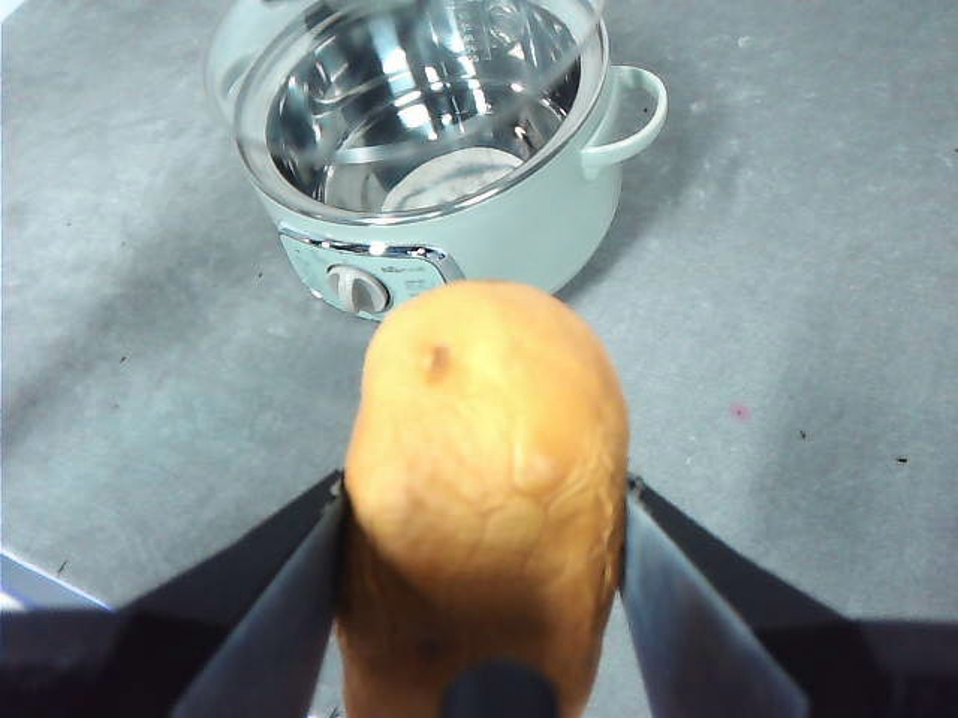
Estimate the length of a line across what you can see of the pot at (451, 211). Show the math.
Real span ≈ 22.9 cm
Edge pixels: (243, 160), (626, 160)
Span in pixels = 626 − 243 = 383 px
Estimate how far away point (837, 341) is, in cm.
42.1
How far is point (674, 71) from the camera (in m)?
0.563
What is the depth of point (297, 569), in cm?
9.7
